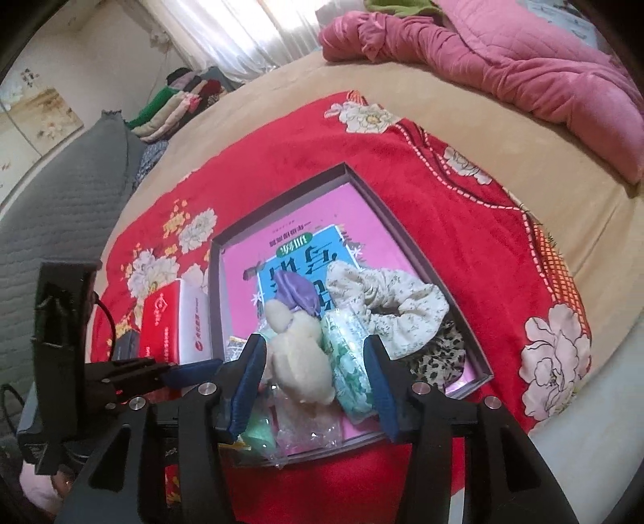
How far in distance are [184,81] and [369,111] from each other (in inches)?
87.10

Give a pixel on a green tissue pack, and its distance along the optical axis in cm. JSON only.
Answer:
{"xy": [350, 362], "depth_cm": 14.9}

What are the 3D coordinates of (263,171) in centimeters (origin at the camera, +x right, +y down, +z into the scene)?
(-10.3, -20.1, 44.4)

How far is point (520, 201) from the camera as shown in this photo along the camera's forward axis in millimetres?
189

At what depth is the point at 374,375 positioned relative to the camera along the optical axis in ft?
0.320

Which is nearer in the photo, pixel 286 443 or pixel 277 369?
pixel 277 369

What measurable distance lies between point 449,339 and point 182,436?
188 mm

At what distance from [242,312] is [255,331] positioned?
2.13 inches

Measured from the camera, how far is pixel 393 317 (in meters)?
0.178

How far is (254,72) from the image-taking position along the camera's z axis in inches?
71.13

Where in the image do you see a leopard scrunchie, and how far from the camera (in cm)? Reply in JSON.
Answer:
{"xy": [438, 358], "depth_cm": 16.2}

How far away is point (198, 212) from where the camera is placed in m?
0.480

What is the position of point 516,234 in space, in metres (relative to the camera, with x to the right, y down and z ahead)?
(0.201, -0.042, 0.189)

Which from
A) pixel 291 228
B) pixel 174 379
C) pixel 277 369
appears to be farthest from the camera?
pixel 291 228

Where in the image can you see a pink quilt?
[503, 68]

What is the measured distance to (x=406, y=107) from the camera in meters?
0.397

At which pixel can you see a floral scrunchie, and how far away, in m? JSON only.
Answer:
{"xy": [394, 302], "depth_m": 0.192}

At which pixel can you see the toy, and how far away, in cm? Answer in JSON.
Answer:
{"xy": [302, 354], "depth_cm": 14.3}

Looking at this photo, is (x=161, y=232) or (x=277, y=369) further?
(x=161, y=232)

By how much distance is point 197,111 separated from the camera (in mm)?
1391

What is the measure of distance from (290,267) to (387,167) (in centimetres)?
18.6

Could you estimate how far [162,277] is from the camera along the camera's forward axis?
42.3 cm
